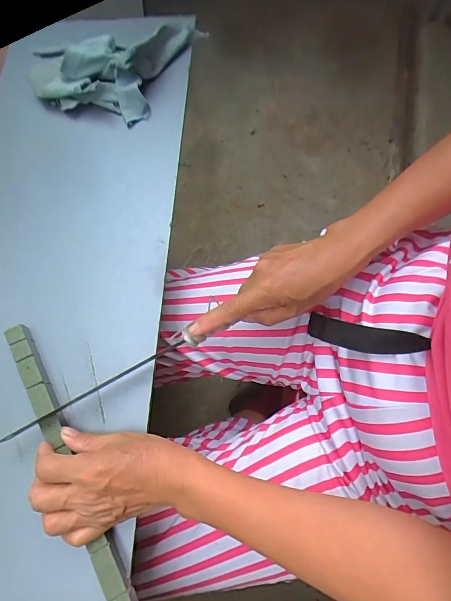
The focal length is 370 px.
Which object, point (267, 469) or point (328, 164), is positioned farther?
point (328, 164)

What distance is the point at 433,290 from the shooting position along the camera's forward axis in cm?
30.9

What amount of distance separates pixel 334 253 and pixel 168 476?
232 mm

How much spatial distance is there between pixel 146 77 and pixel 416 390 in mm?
464

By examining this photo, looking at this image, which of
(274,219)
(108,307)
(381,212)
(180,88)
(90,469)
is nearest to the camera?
(90,469)

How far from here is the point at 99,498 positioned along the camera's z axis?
0.952 ft

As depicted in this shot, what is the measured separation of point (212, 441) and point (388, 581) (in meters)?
0.305

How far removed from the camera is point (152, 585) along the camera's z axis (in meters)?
0.384

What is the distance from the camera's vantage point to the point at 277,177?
3.582ft

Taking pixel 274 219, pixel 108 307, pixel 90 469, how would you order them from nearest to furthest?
1. pixel 90 469
2. pixel 108 307
3. pixel 274 219

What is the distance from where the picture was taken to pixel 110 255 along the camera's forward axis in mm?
412

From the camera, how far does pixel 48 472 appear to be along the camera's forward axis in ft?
0.966

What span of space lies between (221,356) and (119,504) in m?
0.200

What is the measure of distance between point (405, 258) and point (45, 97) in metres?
0.450

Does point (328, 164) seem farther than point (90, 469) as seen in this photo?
Yes

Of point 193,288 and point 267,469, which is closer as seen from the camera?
point 267,469

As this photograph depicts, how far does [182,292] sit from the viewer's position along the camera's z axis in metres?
0.459

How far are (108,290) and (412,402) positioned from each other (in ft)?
1.004

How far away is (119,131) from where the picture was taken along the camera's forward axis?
0.450 m

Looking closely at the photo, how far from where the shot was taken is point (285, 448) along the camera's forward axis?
0.396 meters

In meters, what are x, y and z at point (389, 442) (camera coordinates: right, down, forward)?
(0.133, 0.116, 0.301)

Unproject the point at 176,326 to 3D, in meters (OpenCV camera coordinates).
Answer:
(-0.059, 0.032, 0.448)

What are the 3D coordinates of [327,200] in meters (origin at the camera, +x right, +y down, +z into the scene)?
(0.295, -0.288, 1.070)
